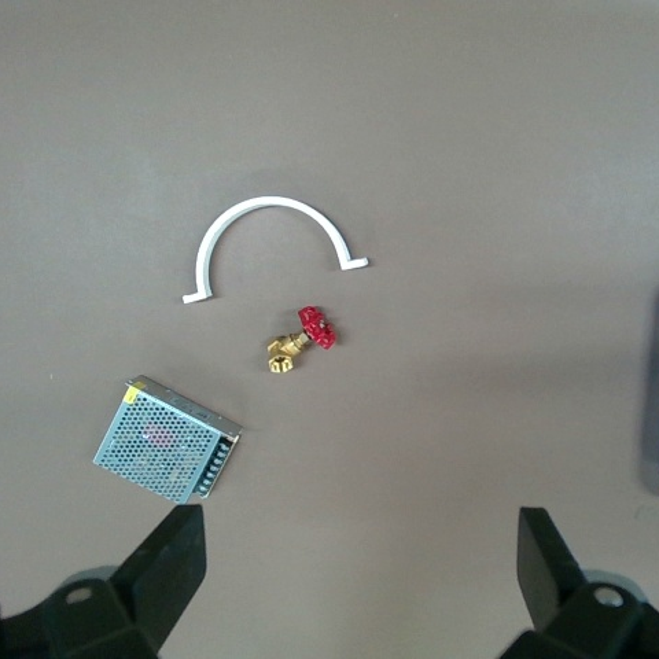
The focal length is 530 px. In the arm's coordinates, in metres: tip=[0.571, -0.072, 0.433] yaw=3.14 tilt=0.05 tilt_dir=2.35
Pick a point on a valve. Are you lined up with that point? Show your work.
Valve: at (317, 330)
Spot straight below the gripper: (372, 343)
Offset right in the picture ~ -0.056 m
Offset up in the picture ~ 0.021 m
Picture right, in the arm's axes = (cos(yaw), sin(yaw)) = (cos(3.14), sin(3.14)) = (-1.000, 0.002)
Picture up, in the arm's axes = (-sin(yaw), cos(yaw)) = (-0.002, -1.000)
Move = offset right * picture right + offset up * picture up = -0.056 * (-1.000, 0.002) + 0.021 * (-0.002, -1.000) = (0.056, -0.021) m
Goal = tip + move = (0.571, -0.072) + (0.056, -0.021) = (0.627, -0.093) m
Distance to move = sqrt(0.056**2 + (-0.021)**2) = 0.060 m
Lined up (within 0.02 m)? 0.060 >= 0.02, so no
